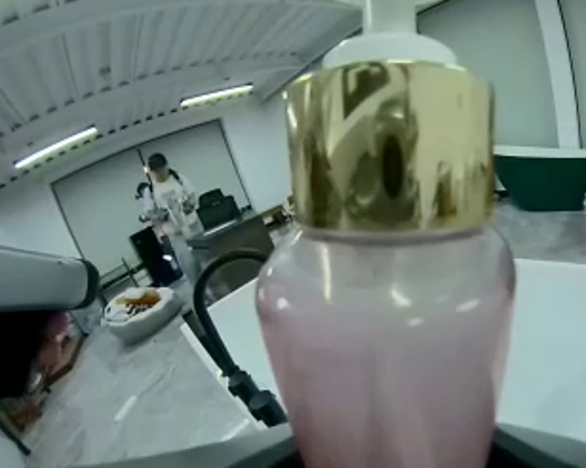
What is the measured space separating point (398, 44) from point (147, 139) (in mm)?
7127

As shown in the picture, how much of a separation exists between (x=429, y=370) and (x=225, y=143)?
7.352 metres

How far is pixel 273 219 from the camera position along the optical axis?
6986 mm

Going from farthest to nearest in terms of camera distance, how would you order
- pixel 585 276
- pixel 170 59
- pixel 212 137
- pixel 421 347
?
pixel 212 137 > pixel 170 59 > pixel 585 276 > pixel 421 347

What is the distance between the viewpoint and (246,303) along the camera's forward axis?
1304 mm

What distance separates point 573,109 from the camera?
80.10 inches

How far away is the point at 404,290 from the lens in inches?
2.27

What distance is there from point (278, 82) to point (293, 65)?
0.981 meters

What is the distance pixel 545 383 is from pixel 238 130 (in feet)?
23.791

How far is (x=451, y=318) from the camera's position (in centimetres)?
5.3

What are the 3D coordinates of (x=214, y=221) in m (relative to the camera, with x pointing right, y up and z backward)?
(-1.003, 0.164, -3.865)

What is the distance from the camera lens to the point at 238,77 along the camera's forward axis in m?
5.294

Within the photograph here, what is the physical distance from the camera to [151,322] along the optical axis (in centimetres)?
310.8

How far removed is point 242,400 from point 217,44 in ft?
15.123

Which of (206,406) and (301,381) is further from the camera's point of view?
(206,406)

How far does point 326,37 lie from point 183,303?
14.880 ft

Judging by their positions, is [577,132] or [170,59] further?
[170,59]

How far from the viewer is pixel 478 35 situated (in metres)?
2.756

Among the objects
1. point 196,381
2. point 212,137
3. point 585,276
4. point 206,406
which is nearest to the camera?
point 585,276

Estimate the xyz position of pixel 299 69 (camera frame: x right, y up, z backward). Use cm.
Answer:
(-2.9, 309.7, -536.3)

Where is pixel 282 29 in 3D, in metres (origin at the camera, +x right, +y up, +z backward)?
(-0.330, 2.951, -4.007)

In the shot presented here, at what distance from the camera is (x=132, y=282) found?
5.613 metres

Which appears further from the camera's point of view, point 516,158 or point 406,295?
point 516,158
